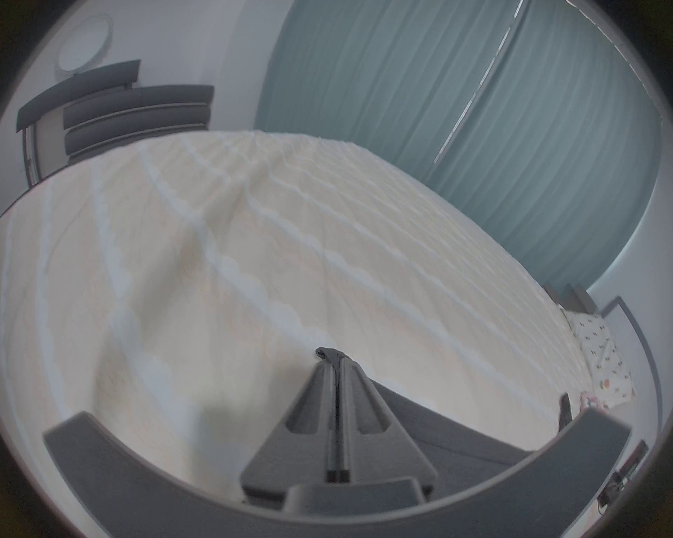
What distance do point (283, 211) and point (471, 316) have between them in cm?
25.8

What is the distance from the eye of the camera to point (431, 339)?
144 millimetres

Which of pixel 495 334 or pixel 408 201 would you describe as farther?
pixel 408 201

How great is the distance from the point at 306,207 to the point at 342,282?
11.4 centimetres

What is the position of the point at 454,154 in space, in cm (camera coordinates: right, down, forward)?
(73.5, -71.5, 90.3)

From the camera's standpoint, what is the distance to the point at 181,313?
0.276 ft

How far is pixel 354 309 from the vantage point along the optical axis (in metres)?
0.136

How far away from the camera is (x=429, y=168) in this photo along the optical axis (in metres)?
1.031

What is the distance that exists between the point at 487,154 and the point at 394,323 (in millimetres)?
1326

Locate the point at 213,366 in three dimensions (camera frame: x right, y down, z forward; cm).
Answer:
(-6.3, 5.0, 7.6)

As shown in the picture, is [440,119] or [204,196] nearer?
[204,196]

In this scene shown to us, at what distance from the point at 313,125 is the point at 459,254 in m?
1.547

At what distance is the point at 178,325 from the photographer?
79mm

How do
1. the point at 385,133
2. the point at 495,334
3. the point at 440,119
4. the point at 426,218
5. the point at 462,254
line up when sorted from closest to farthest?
the point at 495,334, the point at 462,254, the point at 426,218, the point at 440,119, the point at 385,133

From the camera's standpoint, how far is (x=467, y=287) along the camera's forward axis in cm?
24.0

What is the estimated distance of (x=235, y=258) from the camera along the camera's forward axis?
126mm

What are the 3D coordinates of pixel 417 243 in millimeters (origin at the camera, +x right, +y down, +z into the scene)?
(124, -40, 267)

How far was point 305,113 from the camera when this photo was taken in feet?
4.030

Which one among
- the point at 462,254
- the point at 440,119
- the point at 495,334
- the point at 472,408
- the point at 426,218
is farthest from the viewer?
the point at 440,119

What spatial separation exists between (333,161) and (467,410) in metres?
0.516

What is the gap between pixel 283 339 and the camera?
4.00 inches

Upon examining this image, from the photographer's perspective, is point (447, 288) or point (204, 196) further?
point (447, 288)

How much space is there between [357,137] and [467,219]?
96.7cm
